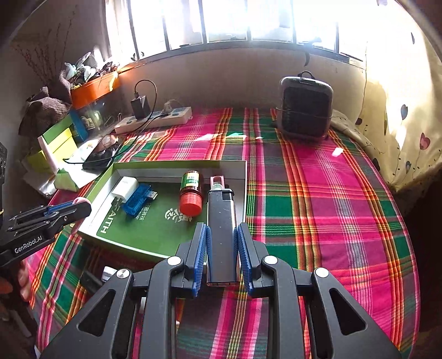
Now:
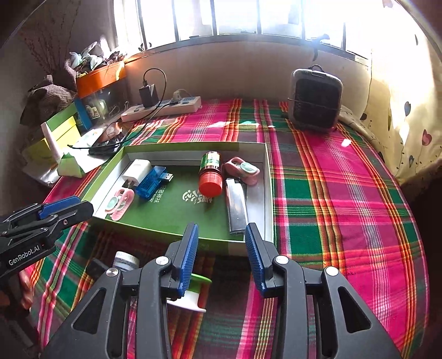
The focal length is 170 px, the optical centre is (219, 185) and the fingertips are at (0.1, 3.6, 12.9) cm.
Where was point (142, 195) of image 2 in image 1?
[129, 212]
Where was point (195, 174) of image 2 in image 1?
[178, 193]
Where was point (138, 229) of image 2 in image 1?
[124, 247]
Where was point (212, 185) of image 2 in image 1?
[190, 206]
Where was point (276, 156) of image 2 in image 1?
[260, 171]
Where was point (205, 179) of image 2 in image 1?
[185, 200]
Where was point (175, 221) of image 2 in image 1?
[158, 239]
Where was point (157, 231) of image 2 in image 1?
[141, 250]
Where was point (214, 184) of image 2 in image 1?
[193, 204]
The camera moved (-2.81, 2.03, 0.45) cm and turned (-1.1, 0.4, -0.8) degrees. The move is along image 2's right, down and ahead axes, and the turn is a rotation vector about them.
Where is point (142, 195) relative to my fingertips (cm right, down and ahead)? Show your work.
Match in image 1: (129, 212)
Lens distortion: too large to triangulate
Depth ~ 21.3 cm
Right of the camera ~ -10.4 cm
Down from the camera ~ 1.4 cm
Offset = (right, down, depth) - fingertips = (-10.4, 1.4, 21.3) - (0.1, 3.6, 12.9) = (-10.5, -2.2, 8.4) cm
Would closing now pinch that exact spot? no
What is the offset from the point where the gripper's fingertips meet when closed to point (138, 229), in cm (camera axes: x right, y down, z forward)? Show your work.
Match in image 1: (124, 247)
Lens distortion: too large to triangulate
Depth ~ 14.9 cm
Right of the camera ~ -8.0 cm
Down from the camera ~ 4.3 cm
Offset = (right, down, depth) - fingertips = (-8.0, 4.3, 14.9) - (0.1, 3.6, 12.9) = (-8.1, 0.7, 2.0) cm
Would closing now pinch that exact spot? no
